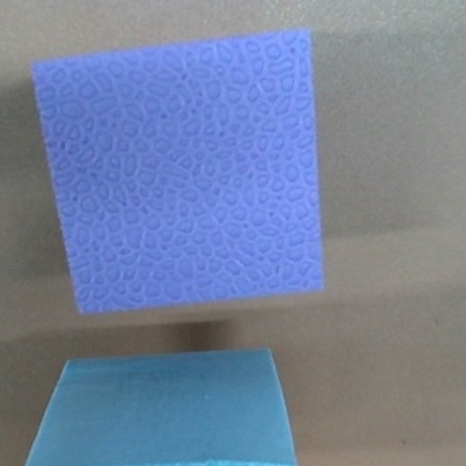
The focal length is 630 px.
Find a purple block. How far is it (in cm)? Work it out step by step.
Position in the image: (183, 144)
Opposite edges: (54, 189), (315, 158)
Span in the image = sqrt((315 - 54)^2 + (189 - 158)^2) = 263 px
Physical span: about 6.0 cm
Depth = focal length * physical span / span in the image = 630 * 6.0 / 263 = 14.4 cm
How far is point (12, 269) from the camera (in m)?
0.218
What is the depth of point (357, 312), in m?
0.222
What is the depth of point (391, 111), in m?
0.197
